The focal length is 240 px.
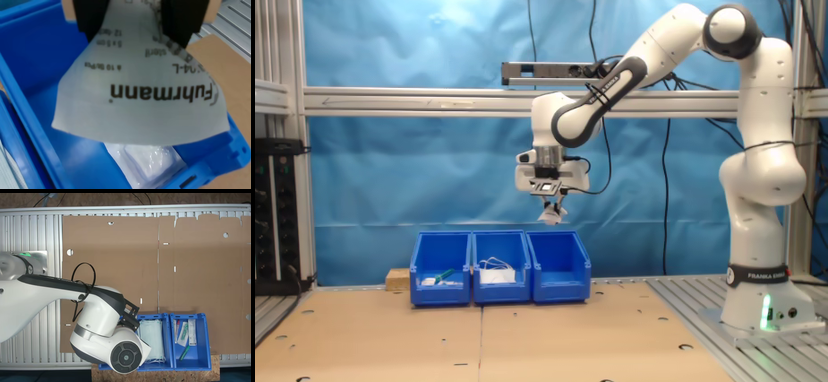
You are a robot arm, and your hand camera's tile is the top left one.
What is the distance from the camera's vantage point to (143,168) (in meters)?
0.27

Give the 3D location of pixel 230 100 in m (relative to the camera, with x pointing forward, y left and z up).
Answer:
(0.370, -0.157, -0.009)

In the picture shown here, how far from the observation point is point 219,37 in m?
0.46

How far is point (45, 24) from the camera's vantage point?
0.27 metres

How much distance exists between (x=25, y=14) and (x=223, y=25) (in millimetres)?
373

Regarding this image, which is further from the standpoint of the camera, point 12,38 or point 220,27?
point 220,27

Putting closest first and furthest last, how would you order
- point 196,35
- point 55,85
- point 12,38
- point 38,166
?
point 38,166 < point 12,38 < point 55,85 < point 196,35

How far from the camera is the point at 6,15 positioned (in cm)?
23.9

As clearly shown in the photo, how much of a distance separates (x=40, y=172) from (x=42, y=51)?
6.38 inches

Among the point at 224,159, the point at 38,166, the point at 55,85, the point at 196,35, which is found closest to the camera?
the point at 38,166

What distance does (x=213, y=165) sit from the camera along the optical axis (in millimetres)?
240

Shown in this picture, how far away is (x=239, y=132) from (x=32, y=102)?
252 mm

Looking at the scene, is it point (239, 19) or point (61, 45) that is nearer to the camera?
point (61, 45)

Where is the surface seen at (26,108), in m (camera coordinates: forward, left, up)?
(0.195, 0.080, -0.012)

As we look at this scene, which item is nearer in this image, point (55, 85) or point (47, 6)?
point (47, 6)

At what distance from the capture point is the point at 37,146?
18.0 centimetres

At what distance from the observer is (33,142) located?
0.18 m

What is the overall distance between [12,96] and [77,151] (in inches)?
5.07

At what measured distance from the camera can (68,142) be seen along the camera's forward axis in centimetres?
30.5

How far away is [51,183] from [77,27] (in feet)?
0.62

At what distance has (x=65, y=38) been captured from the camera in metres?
0.30

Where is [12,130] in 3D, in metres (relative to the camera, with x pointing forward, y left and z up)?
(0.186, 0.087, -0.027)

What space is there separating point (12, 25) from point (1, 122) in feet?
0.34
